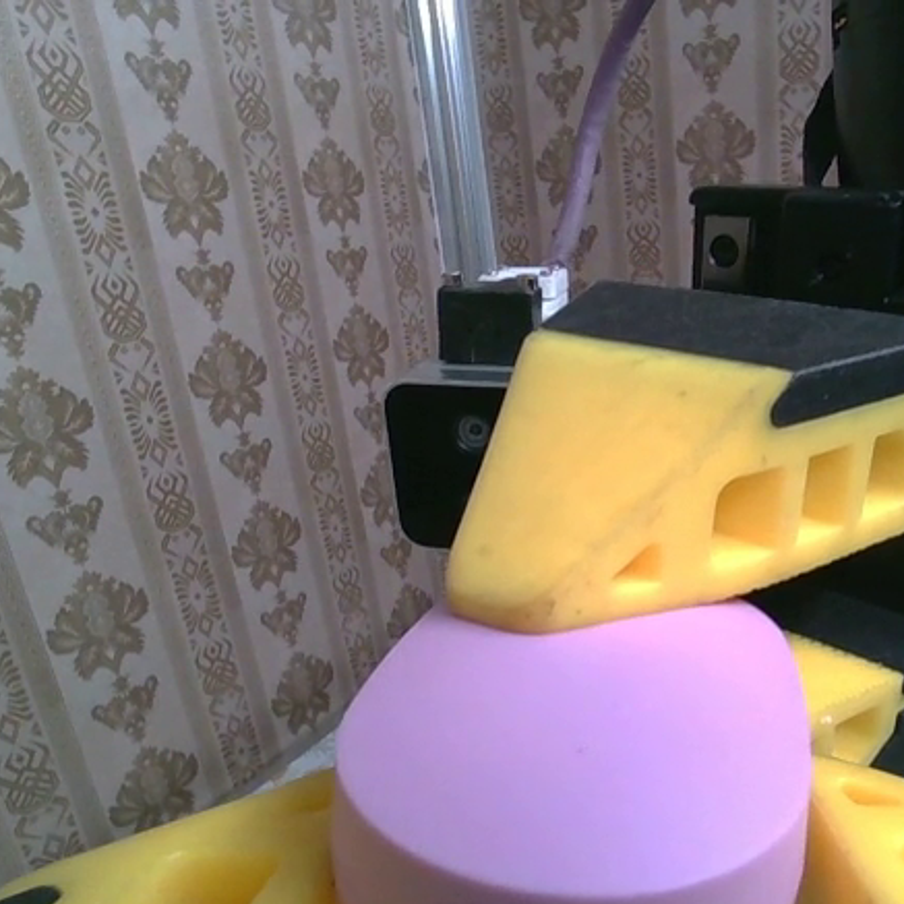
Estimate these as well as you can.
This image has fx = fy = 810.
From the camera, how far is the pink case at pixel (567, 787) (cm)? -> about 6 centimetres
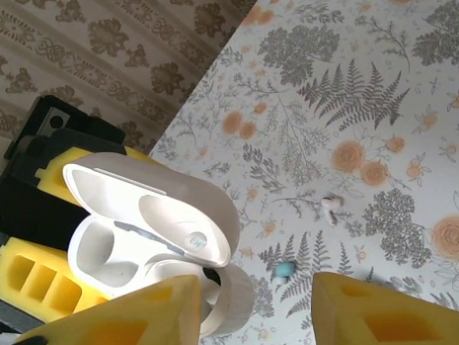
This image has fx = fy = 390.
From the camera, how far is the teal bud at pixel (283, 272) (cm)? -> about 44 centimetres
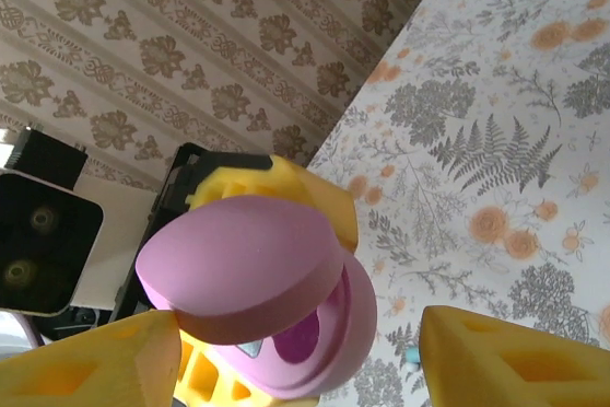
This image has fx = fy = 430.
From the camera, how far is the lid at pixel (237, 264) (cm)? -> about 10 centimetres
